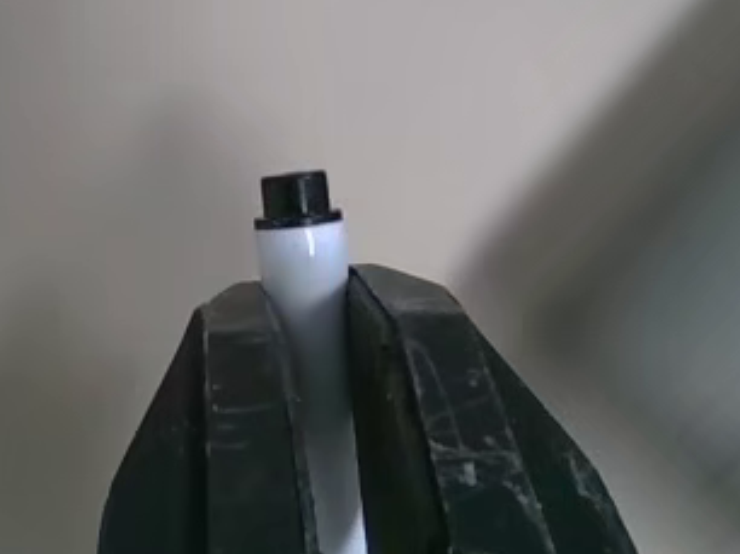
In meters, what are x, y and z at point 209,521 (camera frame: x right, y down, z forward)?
(-0.010, 0.016, 0.063)

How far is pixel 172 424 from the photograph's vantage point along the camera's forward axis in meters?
0.073

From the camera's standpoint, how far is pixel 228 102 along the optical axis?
137mm

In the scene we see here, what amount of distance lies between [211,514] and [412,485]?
1.4cm

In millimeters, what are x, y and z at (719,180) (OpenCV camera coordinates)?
(47, -13, 138)

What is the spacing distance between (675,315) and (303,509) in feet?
0.269

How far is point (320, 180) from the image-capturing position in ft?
0.325

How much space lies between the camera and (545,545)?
0.214 ft

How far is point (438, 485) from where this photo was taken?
67 millimetres

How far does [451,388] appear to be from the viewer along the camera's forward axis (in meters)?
0.075

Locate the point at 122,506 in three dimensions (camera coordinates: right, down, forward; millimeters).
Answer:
(-17, 16, 66)

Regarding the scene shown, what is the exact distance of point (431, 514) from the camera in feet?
0.214

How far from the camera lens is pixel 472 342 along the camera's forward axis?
8.1cm

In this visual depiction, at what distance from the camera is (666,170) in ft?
0.458

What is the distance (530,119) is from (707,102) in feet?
0.079

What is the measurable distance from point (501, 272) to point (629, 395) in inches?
0.89

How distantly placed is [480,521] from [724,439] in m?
0.076
